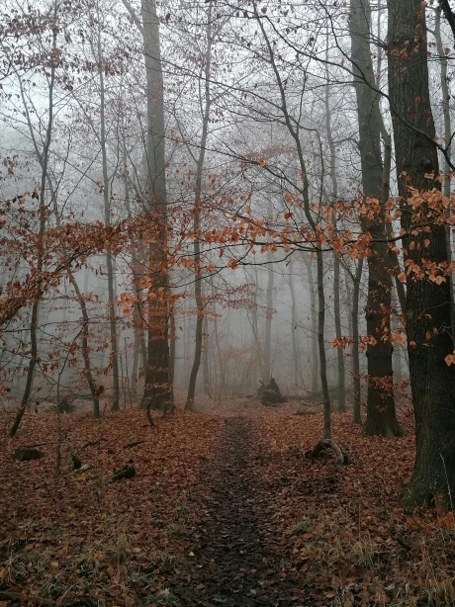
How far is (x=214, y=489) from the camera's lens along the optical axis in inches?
287

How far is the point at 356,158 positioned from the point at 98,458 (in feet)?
42.3

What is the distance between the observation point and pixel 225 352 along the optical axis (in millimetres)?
26826

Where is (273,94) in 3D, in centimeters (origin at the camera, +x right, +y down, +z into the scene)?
(133, -606, 1358)

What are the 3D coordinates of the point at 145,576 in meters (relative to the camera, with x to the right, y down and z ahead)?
(-0.75, 2.51, 4.39)

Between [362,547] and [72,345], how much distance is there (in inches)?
185

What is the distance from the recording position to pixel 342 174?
51.7ft

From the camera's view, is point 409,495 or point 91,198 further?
point 91,198

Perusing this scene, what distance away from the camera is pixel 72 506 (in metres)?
6.16

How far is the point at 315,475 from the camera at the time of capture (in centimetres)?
740

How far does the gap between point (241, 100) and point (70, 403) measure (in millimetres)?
11782

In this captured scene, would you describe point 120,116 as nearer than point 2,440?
No

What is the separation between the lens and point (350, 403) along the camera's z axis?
57.2 feet

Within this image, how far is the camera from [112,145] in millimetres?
16353

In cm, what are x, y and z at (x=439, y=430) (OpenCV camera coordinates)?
(238, 142, 534)

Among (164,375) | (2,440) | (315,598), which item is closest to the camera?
(315,598)

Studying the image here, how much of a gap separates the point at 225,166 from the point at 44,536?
39.8 ft

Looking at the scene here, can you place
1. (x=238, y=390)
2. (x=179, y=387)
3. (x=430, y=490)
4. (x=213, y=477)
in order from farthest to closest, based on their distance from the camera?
(x=179, y=387), (x=238, y=390), (x=213, y=477), (x=430, y=490)

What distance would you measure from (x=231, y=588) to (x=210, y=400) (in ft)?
59.2

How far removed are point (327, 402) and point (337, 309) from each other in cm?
484

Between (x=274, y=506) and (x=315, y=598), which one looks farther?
(x=274, y=506)

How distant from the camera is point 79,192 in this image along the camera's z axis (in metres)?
29.1

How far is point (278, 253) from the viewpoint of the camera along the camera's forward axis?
24.7 m
